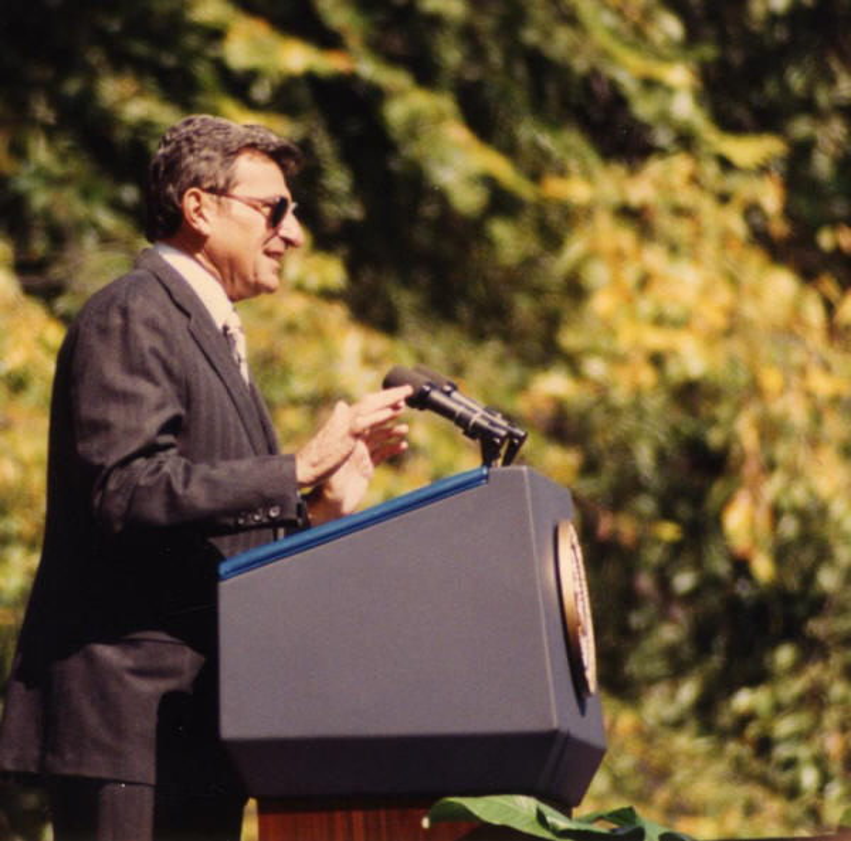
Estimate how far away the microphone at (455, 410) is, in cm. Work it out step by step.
Opposite edges: (393, 367), (516, 457)
Physical size across the view ≈ 17.3 cm
Size in the image = sqrt((516 - 393)^2 + (457 - 367)^2) = 152 px
Focal length ≈ 10310 px
Depth = focal length * physical size / size in the image = 10310 * 17.3 / 152 = 1173.4 cm
